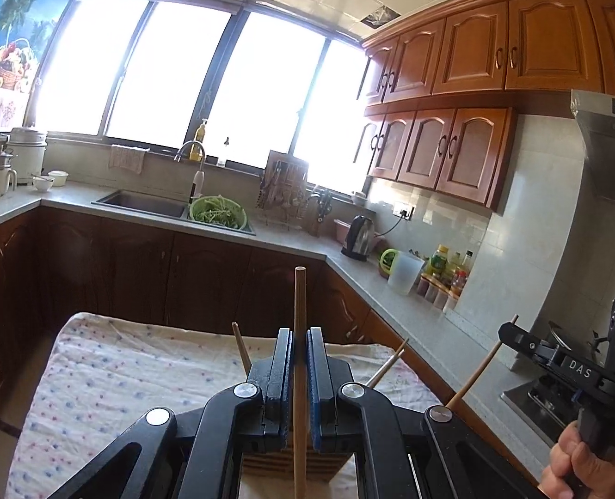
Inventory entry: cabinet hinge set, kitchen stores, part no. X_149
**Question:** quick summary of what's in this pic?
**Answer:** A kitchen with dark wood cabinets, a counter along the walls, a sink under a bright window, and a table with a floral cloth in front, with a black gripper holding a wooden stick.

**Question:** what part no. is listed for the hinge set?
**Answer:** The hinge set is listed as part no. X_149.

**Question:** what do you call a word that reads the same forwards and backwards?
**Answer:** It's called a palindrome.

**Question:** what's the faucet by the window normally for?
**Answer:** It supplies water for washing dishes and food at the sink.

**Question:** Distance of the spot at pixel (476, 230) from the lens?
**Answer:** 47.2 inches.

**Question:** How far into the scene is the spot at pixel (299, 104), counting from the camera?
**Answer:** 72.6 inches.

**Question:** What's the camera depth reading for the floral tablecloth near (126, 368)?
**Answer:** 15.3 inches.

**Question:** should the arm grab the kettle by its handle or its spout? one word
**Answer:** Handle

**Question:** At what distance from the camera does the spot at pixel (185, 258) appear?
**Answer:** 46.7 inches.

